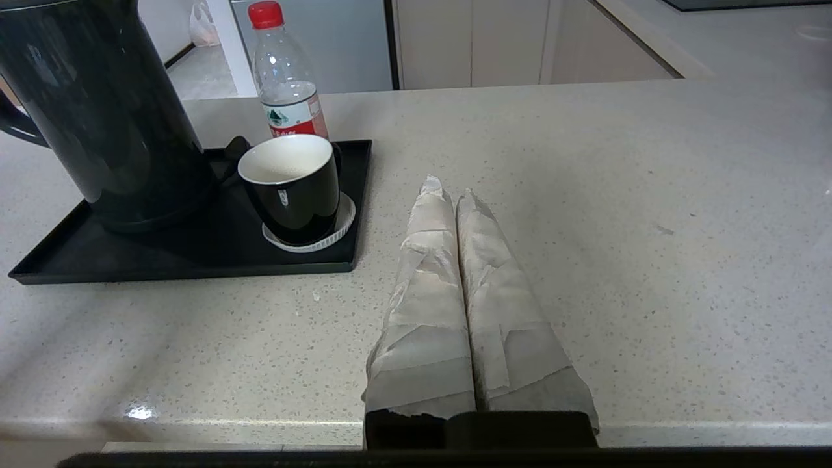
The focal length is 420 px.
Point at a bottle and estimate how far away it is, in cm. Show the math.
Location: (286, 78)
Edges: (255, 79), (310, 66)
Size in pixels = √((310 - 255)² + (79 - 66)²) = 57 px
Physical size ≈ 6.0 cm
Depth = focal length × physical size / size in pixels = 420 × 6.0 / 57 = 44.2 cm
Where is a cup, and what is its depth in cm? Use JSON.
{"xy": [292, 185], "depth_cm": 37.3}
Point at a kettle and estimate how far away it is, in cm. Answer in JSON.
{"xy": [98, 110], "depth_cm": 39.7}
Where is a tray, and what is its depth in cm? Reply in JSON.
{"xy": [195, 260], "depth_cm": 43.7}
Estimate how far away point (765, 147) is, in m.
0.532
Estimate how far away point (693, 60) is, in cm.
73.3
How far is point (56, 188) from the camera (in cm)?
55.0
